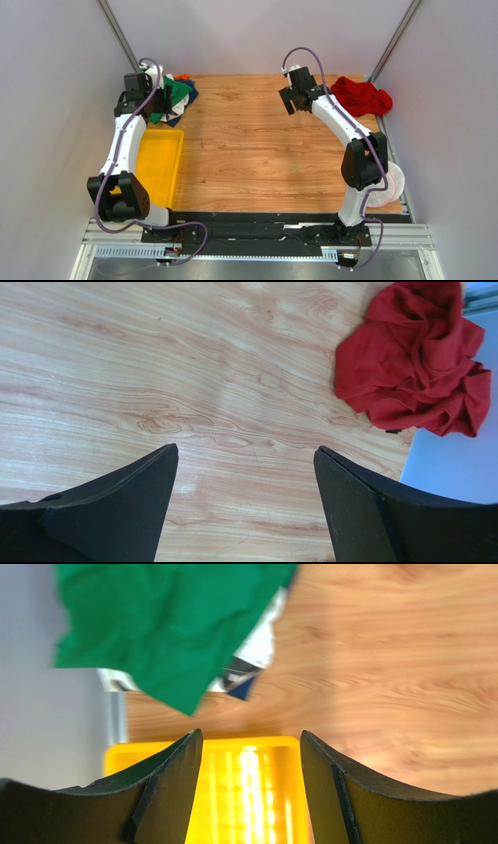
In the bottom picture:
### How far do the fingertips need to slide left or right to match up with the green t-shirt at pixel x=164, y=622?
(A) 9.0 cm left (B) 9.0 cm right
A

### Along the direction of approach, how far does the green t-shirt at pixel x=164, y=622 lie ahead of the tips?
(A) 14.6 cm (B) 28.3 cm
A

### Compute the distance along the gripper's forward axis from the finger tips to the yellow plastic tray at pixel x=251, y=745.
(A) 12.7 cm (B) 3.2 cm (C) 5.1 cm (D) 8.0 cm
D

